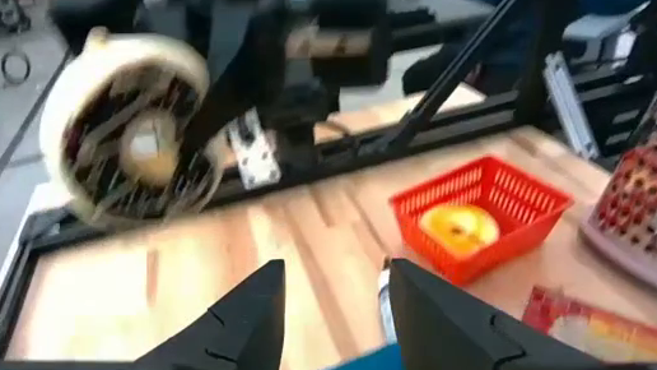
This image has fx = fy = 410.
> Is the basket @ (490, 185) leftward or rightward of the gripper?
right
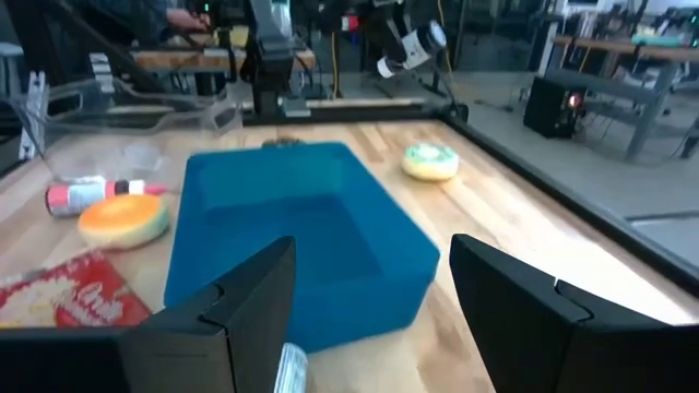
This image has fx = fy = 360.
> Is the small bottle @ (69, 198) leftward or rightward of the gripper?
left
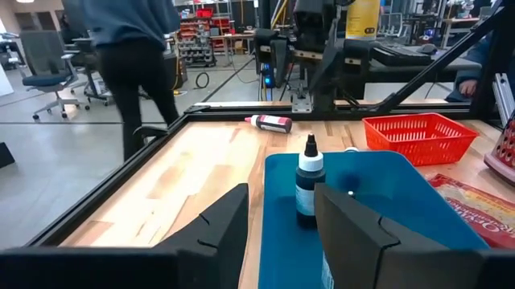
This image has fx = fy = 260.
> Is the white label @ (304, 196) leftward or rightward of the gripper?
right
